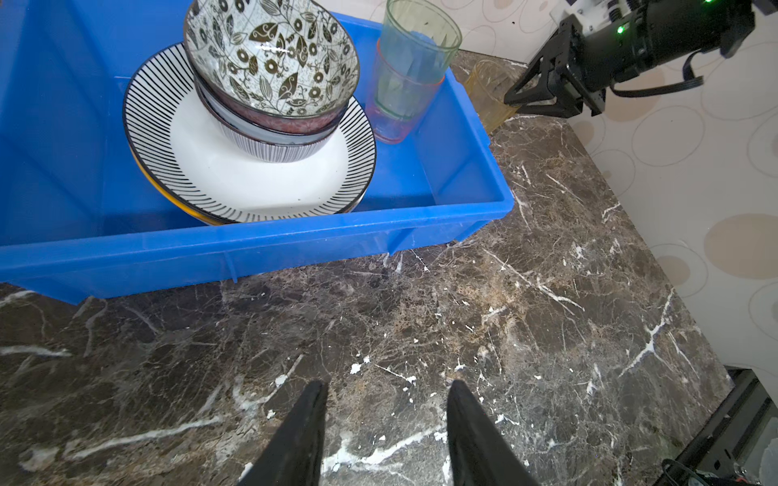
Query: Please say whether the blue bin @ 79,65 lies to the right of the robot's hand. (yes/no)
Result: No.
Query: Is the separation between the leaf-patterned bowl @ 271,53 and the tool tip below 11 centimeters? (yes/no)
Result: No.
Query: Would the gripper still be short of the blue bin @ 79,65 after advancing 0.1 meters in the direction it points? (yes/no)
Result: Yes.
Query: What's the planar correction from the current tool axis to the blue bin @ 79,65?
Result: Left by 24.7 centimeters, up by 11.0 centimeters.
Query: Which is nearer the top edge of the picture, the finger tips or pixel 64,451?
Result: The finger tips.
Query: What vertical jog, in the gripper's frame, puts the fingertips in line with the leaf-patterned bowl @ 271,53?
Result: Up by 12.0 centimeters.
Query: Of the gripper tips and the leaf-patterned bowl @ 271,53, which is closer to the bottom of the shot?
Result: The gripper tips.
